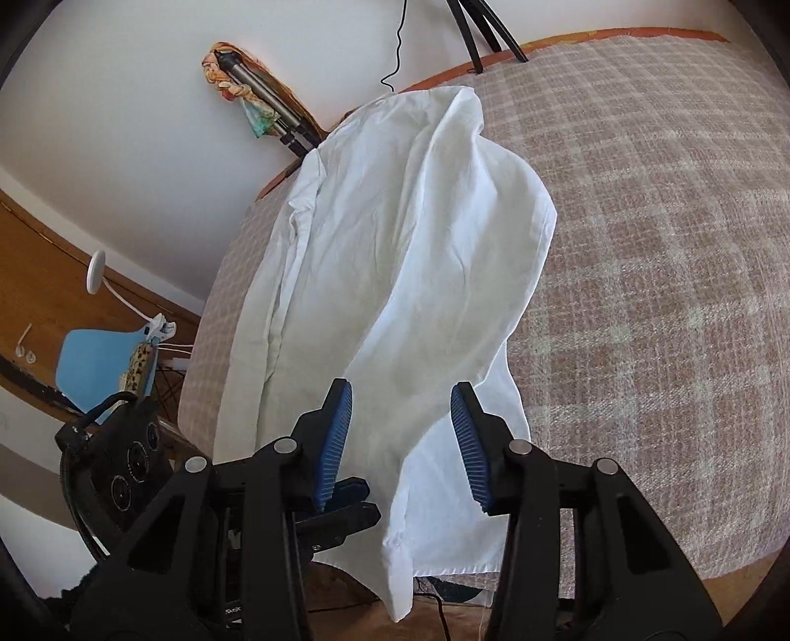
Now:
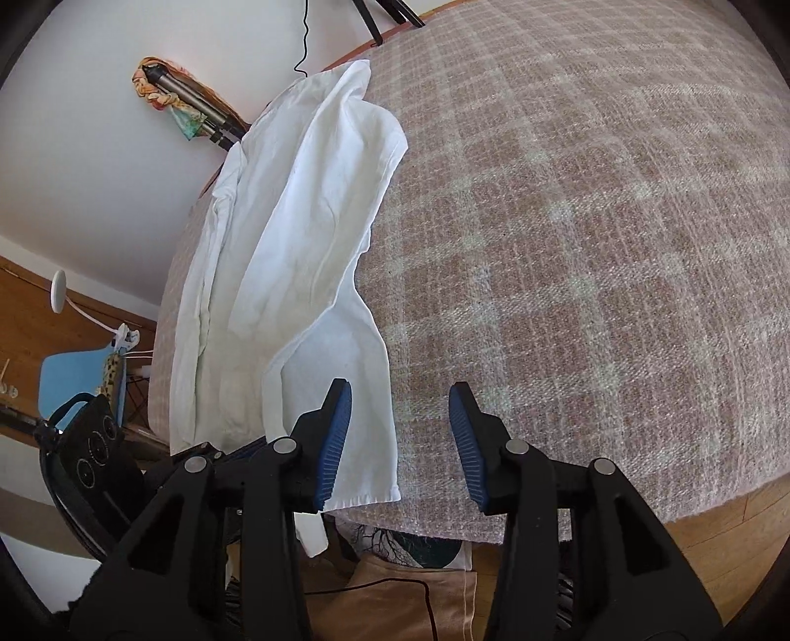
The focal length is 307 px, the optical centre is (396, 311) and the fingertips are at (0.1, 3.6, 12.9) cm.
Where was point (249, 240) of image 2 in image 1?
[338, 265]
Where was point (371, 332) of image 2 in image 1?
[515, 411]
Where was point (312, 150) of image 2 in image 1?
[431, 185]
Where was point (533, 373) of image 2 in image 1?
[656, 463]
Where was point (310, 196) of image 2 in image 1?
[430, 237]
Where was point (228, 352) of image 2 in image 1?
[307, 384]
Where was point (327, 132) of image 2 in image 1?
[453, 170]
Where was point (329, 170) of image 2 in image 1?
[461, 215]
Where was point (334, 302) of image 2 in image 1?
[485, 378]
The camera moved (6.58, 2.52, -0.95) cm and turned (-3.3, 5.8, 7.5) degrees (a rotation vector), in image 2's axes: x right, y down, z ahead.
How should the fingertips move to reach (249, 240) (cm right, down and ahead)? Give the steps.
Match in image 1: (338, 265)
Lens distortion: too large to triangulate
Depth ≈ 29.1 cm
Right of the camera ≈ -15.6 cm
Down from the camera ≈ -7.5 cm
From the fingertips = (right, down, depth) - fingertips = (-15.6, -7.5, 29.1) - (0.1, 3.6, 12.9) = (-15.7, -11.1, 16.2) cm
If I closed now, would that point be between the fingertips? no
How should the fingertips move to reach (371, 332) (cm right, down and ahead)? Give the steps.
Match in image 1: (515, 411)
Lens distortion: too large to triangulate
Depth ≈ 16.5 cm
Right of the camera = (x - centre x) * depth / focal length = (371 - 396) * 16.5 / 307 = -1.3 cm
Down from the camera = (y - centre y) * depth / focal length = (332 - 311) * 16.5 / 307 = 1.1 cm
From the fingertips = (right, down, depth) - fingertips = (-1.3, 1.1, 16.5) - (0.1, 3.6, 12.9) = (-1.4, -2.5, 3.6) cm
If I closed now, would that point be between the fingertips? no
